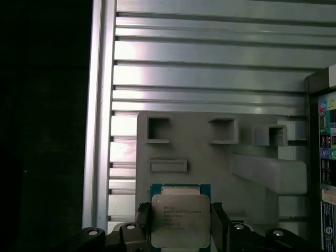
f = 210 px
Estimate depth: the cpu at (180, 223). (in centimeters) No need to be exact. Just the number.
15
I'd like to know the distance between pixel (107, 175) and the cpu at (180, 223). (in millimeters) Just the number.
194
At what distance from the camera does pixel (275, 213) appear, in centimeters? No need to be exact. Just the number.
32
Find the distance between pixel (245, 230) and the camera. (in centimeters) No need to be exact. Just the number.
11
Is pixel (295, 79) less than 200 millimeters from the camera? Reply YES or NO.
NO
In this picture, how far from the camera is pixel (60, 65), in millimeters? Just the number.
1145
